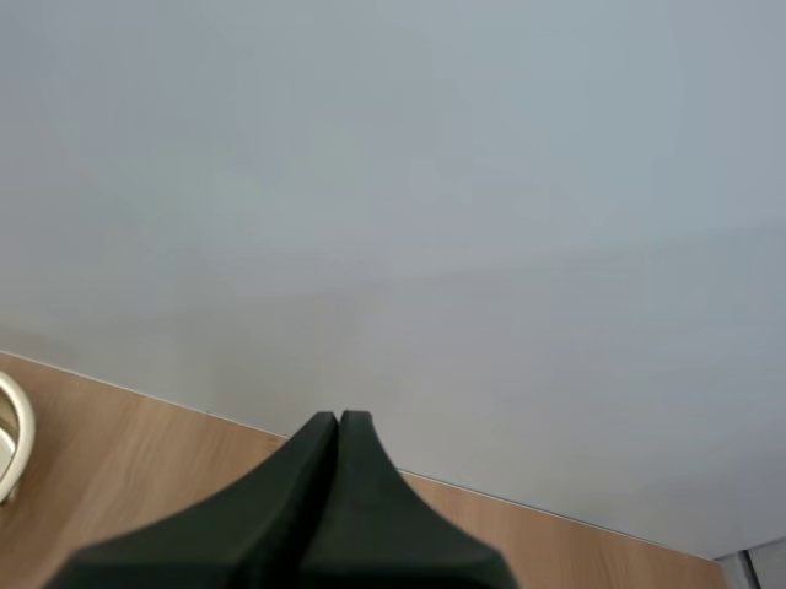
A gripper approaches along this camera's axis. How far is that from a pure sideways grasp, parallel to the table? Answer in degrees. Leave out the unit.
47

